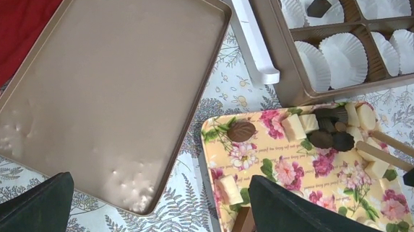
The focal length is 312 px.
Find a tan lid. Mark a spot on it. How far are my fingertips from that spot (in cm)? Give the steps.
Where the fingertips would meet: pixel (162, 180), depth ≈ 14.9 cm
Tan lid: pixel (113, 73), depth ≈ 38.6 cm
Forward = object depth - fingertip depth = 38.6 - 14.9 = 23.7 cm
Right of the fingertips ≈ -6.5 cm
Down from the fingertips ≈ -10.3 cm
Straight-line distance = √(forward² + right² + down²) = √(23.7² + (-6.5)² + (-10.3)²) = 26.6 cm
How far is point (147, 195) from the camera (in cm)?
36.0
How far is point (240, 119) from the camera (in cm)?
40.9
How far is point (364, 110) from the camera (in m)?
0.462
